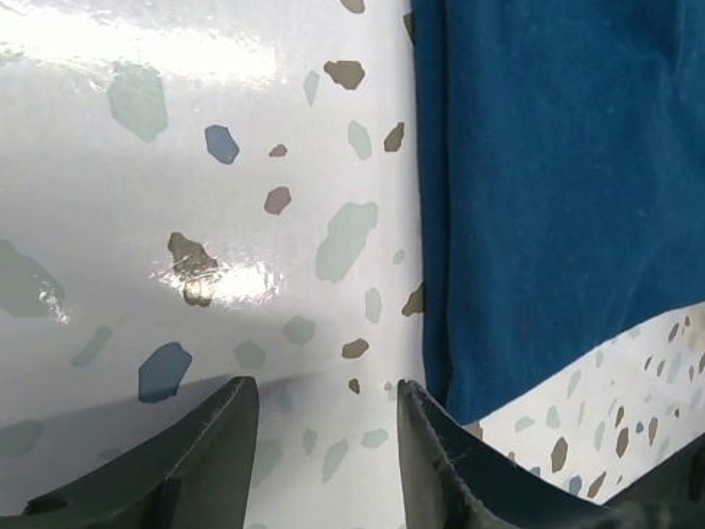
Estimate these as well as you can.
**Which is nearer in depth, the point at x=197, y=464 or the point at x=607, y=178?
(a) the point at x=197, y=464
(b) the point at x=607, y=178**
a

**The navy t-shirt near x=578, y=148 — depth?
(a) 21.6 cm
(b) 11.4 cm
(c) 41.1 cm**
a

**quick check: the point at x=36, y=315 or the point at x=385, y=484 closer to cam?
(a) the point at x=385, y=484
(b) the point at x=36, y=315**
b

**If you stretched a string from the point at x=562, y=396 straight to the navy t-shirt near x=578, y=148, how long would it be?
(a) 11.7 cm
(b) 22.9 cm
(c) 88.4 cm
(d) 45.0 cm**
a

